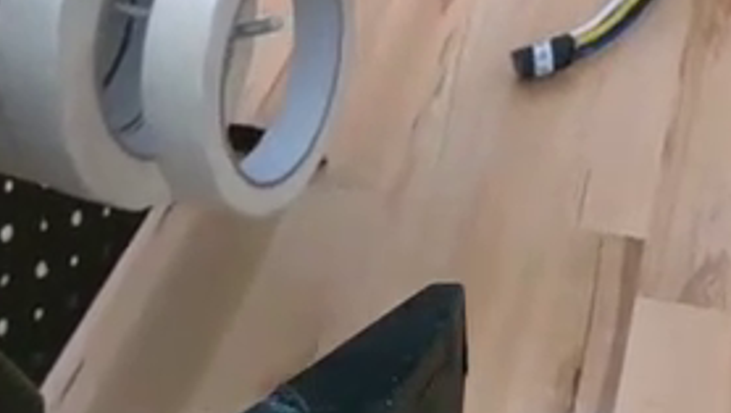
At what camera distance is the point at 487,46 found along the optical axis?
1.605ft

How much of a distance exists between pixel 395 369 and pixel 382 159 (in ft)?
1.225

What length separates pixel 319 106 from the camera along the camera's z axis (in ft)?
1.058

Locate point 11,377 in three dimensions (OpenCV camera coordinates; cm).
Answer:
(-8.8, 4.4, 24.5)

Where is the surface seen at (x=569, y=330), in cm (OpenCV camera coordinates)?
(9.0, 5.5, 37.2)

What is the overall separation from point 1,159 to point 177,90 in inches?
2.57

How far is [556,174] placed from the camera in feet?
1.393

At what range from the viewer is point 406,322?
0.096 m

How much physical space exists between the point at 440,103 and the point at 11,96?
0.245 metres

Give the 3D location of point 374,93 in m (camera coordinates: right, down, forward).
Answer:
(0.007, -0.063, 0.484)

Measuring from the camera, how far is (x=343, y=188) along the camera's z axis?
17.60 inches

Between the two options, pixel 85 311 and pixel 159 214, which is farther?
pixel 159 214

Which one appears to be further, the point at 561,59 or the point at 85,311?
the point at 561,59

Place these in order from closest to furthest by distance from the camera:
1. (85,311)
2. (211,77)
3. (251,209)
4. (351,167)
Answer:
(211,77) < (251,209) < (85,311) < (351,167)

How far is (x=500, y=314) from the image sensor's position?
1.263ft

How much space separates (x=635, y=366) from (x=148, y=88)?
223 millimetres

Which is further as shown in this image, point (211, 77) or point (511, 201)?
point (511, 201)

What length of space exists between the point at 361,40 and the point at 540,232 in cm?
17.5

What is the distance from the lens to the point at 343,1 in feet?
1.036

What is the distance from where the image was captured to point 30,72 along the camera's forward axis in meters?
0.261

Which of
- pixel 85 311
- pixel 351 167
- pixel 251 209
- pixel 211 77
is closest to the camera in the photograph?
pixel 211 77

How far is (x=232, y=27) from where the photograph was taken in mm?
267
